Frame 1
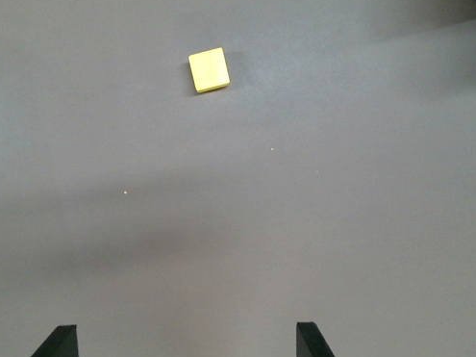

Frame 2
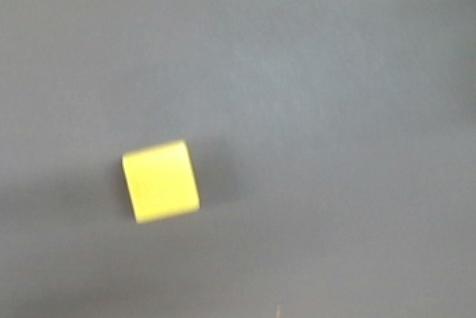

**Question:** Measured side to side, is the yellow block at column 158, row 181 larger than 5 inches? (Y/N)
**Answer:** N.

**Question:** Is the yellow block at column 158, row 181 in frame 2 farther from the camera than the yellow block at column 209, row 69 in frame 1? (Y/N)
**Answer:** N.

